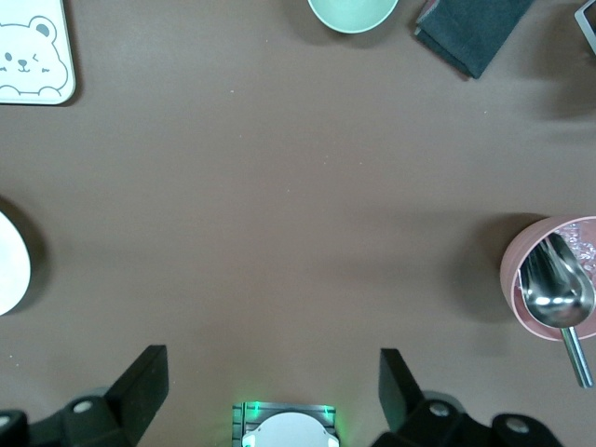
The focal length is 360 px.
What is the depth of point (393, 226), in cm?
57.1
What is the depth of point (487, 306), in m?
0.613
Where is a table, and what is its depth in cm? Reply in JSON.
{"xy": [269, 368], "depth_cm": 64.5}
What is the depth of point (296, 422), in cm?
66.4
